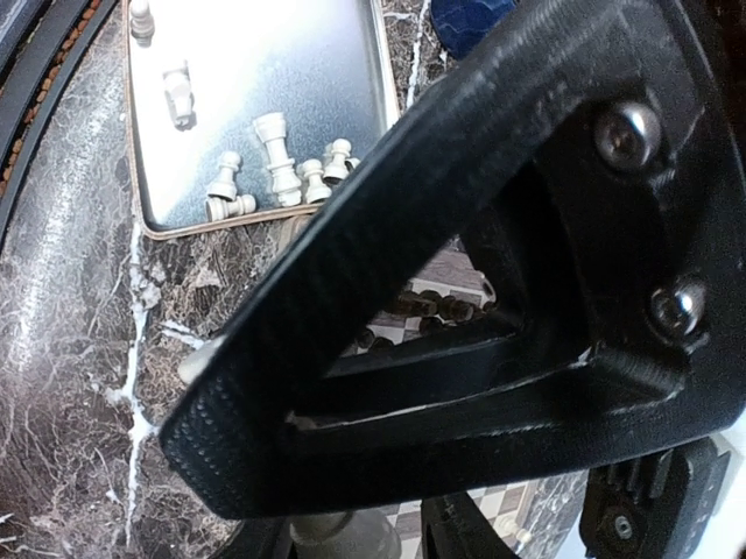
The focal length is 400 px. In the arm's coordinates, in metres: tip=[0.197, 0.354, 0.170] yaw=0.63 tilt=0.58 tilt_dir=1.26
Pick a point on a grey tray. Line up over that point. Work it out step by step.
Grey tray: pixel (307, 58)
Spot straight below the gripper: (243, 340)
Gap right in the image ≈ 0.040 m
Gap up in the image ≈ 0.176 m
Image right, in the arm's axes = (cos(yaw), sin(yaw)) = (cos(0.63), sin(0.63)) = (0.808, 0.589)
Image up, in the arm's axes = (-sin(yaw), cos(yaw)) = (-0.589, 0.808)
Move = gap right · image right + gap up · image up = 0.040 · (0.808, 0.589) + 0.176 · (-0.589, 0.808) = (-0.071, 0.166) m
Goal = tip + move = (0.197, 0.354) + (-0.071, 0.166) = (0.126, 0.520) m
Distance to move = √((-0.071)² + 0.166²) = 0.181 m
Already lined up (within 0.02 m)? 0.181 ≥ 0.02, so no
